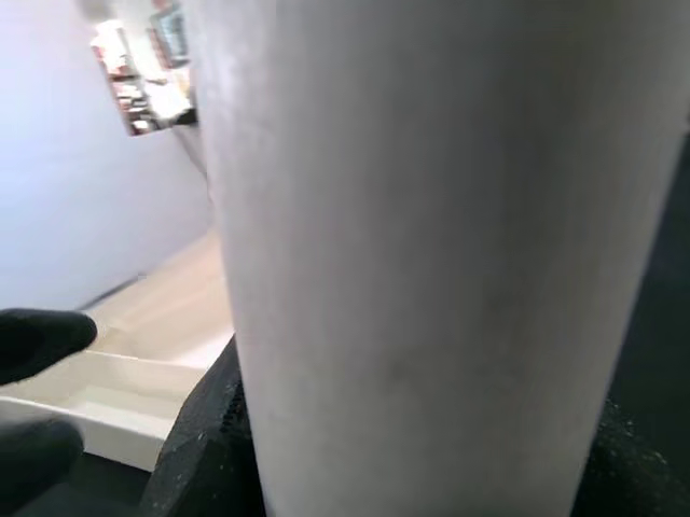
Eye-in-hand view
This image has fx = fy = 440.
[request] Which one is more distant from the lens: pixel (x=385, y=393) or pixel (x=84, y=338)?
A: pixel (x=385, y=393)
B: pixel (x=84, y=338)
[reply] B
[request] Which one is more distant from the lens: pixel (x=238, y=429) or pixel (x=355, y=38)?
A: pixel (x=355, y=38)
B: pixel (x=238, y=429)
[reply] B
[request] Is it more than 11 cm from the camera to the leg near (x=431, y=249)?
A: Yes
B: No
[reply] B
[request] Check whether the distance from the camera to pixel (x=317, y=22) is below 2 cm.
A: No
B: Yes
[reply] A
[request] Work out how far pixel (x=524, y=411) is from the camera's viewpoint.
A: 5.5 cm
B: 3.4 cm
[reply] A
